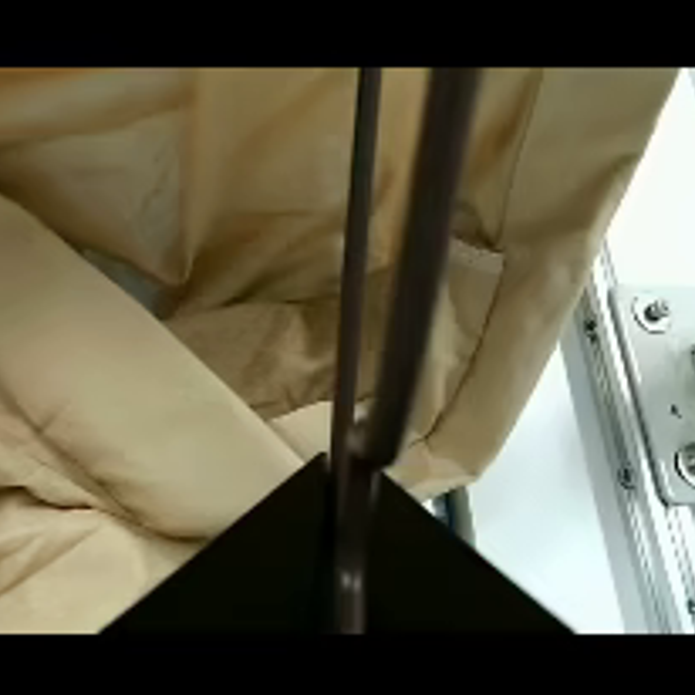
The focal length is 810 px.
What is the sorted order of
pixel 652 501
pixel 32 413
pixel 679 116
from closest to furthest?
pixel 32 413, pixel 652 501, pixel 679 116

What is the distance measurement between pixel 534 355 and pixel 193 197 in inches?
5.14

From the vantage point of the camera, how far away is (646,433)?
34.9 centimetres

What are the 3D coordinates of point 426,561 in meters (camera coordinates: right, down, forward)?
(0.008, 0.021, 0.078)

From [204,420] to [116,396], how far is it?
2.7 cm

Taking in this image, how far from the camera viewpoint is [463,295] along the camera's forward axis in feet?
0.94

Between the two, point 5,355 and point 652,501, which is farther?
point 652,501

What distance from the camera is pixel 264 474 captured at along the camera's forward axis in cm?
24.6

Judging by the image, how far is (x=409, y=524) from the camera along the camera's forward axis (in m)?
0.08

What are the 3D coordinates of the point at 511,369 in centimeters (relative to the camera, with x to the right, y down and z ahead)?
(5.6, 0.8, 27.9)

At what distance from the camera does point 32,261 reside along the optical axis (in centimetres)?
25.0

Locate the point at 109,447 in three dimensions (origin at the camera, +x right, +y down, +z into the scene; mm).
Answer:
(-72, 30, 241)

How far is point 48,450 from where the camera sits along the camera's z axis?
240 mm

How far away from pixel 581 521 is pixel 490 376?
100mm

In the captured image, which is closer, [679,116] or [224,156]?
[224,156]

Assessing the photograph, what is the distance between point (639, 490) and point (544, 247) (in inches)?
5.26

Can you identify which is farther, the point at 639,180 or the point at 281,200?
the point at 639,180

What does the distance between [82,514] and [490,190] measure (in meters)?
0.17

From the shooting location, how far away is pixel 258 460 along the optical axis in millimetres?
246

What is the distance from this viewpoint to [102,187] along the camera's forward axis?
0.28 m

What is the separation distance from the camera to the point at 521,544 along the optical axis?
1.084 feet

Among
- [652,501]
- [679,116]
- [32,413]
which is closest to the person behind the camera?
[32,413]

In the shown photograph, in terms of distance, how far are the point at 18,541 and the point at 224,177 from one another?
137mm
